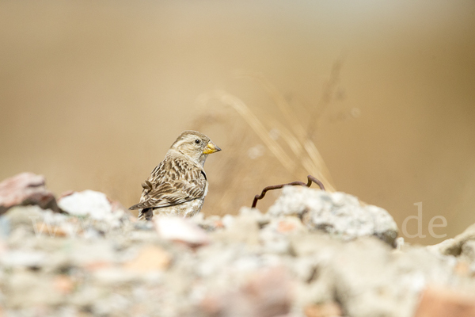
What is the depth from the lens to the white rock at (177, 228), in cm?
501.9
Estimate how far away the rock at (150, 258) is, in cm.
425.7
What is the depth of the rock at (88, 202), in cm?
621.6
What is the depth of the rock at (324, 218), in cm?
567.1
